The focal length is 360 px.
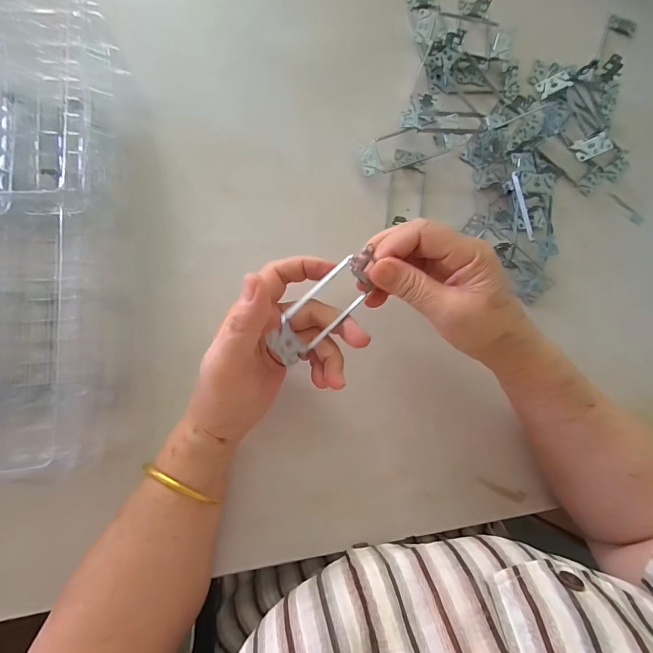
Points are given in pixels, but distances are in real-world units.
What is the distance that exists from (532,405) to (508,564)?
0.12m

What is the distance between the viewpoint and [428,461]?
1.110 ft

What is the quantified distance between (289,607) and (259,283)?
0.667ft

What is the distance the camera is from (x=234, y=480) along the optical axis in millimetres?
306

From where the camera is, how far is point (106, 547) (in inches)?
9.80

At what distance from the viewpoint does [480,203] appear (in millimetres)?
381

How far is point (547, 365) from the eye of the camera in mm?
263

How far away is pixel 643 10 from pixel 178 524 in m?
0.71

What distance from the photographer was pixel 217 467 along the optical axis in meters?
0.27

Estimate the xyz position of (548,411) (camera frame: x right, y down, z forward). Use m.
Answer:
(0.172, 0.066, 0.280)

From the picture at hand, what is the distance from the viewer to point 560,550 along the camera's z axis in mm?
552

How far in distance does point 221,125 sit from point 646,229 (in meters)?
0.47

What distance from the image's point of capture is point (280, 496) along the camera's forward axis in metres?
0.31

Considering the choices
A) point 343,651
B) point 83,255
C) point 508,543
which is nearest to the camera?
point 343,651

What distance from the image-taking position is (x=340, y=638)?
198 mm

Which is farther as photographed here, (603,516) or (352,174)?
(352,174)

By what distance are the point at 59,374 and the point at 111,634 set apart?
0.18 metres

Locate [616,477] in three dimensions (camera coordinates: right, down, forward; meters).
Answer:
(0.224, 0.116, 0.280)

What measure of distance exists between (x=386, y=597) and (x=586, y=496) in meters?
0.20

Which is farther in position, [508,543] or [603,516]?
[603,516]

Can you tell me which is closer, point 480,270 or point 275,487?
point 480,270

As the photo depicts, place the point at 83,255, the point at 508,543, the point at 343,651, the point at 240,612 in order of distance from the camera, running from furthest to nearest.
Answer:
the point at 240,612
the point at 83,255
the point at 508,543
the point at 343,651

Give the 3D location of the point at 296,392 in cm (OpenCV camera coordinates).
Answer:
(-2.7, 5.9, 32.2)
